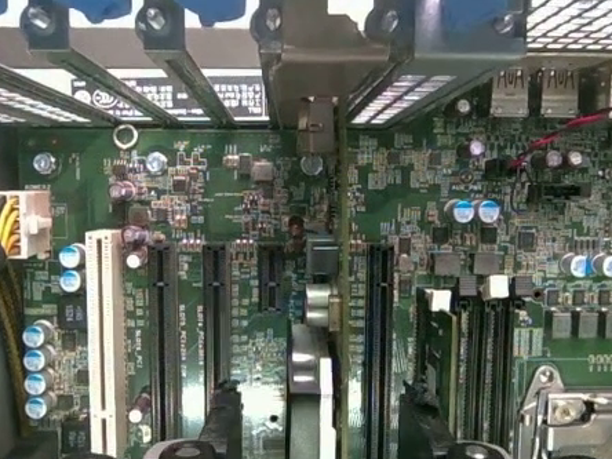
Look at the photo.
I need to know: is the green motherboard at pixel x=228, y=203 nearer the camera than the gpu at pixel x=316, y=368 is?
No
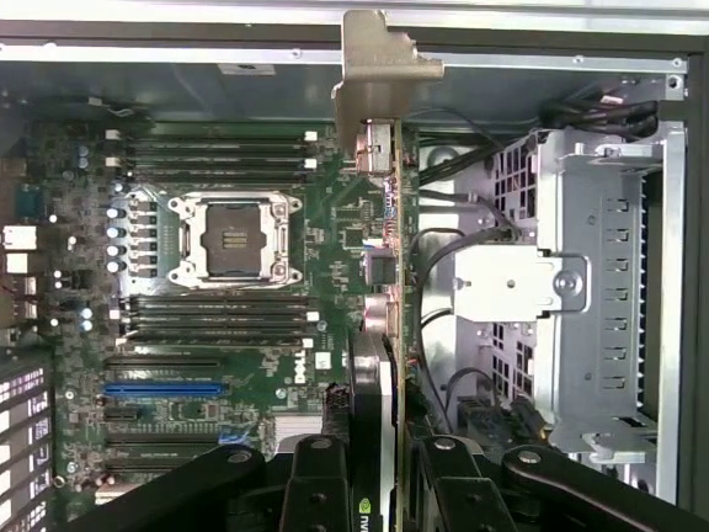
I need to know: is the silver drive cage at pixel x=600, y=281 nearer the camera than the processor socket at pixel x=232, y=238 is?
Yes
